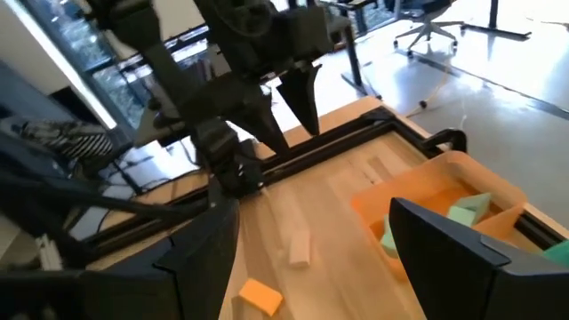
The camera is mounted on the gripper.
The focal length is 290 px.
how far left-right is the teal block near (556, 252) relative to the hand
right by 10.5 inches
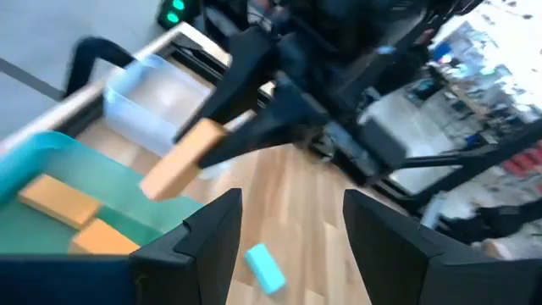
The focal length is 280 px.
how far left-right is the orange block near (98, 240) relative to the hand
left by 6.8 inches
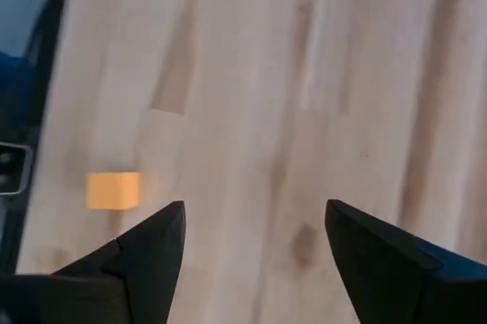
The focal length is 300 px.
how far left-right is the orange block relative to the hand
left by 4.1 inches
